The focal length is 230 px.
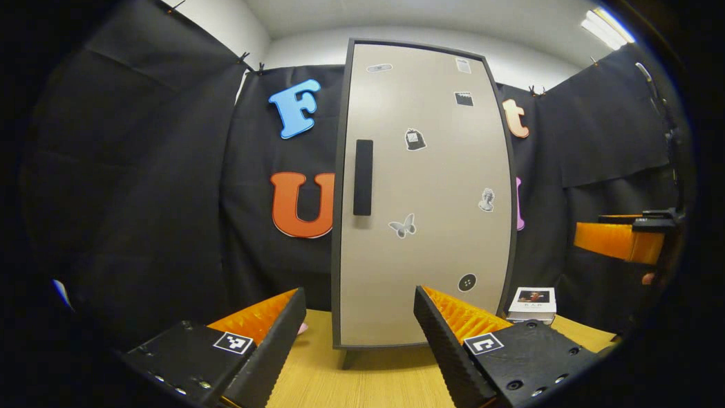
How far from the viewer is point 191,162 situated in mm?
649

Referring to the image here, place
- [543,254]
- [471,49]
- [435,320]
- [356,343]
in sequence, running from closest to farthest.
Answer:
[435,320], [356,343], [543,254], [471,49]

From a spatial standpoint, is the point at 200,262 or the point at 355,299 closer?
the point at 355,299

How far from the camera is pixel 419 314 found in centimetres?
13.6

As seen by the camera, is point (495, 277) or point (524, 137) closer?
point (495, 277)

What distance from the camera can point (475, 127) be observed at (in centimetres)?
40.9

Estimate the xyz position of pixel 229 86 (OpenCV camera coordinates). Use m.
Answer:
(-0.615, -0.596, 0.743)

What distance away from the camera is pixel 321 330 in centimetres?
62.0

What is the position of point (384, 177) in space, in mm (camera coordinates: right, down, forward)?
(40, -55, 397)

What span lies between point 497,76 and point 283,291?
1958 millimetres

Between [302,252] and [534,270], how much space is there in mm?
1158

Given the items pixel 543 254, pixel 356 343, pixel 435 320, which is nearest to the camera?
pixel 435 320

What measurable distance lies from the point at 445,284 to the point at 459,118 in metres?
0.39

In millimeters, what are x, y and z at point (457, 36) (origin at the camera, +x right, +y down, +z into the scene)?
(773, -1538, 1174)

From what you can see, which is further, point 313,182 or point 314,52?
point 314,52

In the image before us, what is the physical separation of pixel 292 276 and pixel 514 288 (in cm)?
106.5

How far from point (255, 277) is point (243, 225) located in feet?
0.86

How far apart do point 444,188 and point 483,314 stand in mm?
332

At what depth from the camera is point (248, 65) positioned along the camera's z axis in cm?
82.0

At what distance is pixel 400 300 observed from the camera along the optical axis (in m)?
0.39

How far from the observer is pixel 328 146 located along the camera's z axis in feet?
2.80

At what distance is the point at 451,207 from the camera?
0.40 m

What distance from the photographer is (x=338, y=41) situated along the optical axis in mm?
1314
